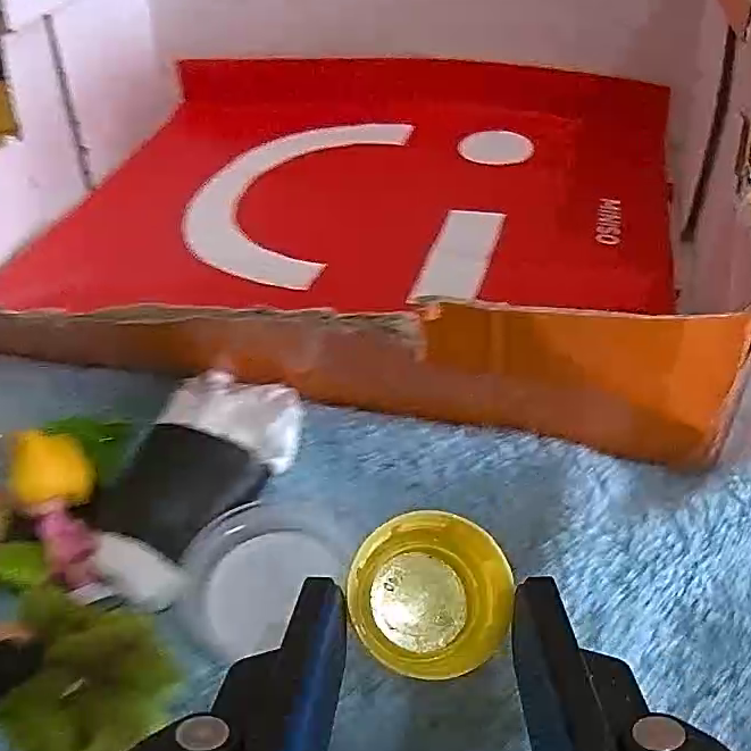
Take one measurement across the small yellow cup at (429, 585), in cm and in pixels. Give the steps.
True size ≈ 3.0 cm
Edge pixels: (429, 511), (429, 681)
Size in the image = 681 − 511 = 170 px
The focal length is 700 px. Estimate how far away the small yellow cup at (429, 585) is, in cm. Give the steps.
Distance = focal length × true size ÷ size in the image = 700 × 3.0 ÷ 170 = 12.4 cm
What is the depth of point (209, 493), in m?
0.159
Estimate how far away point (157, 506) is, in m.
0.153
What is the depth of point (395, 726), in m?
0.135
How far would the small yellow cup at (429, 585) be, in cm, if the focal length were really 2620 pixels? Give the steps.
Distance = focal length × true size ÷ size in the image = 2620 × 3.0 ÷ 170 = 46.2 cm
